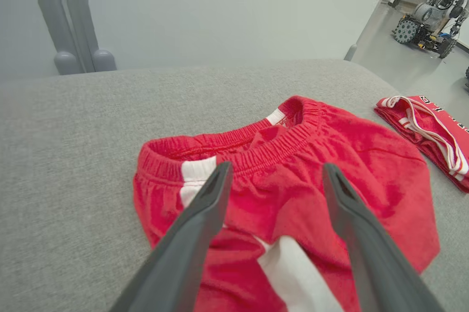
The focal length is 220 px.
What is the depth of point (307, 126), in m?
0.188
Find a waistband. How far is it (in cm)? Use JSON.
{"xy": [160, 165], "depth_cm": 14.2}
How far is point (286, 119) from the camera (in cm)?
24.3
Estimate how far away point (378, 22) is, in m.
2.643
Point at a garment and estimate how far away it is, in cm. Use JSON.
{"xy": [424, 123], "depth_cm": 34.1}
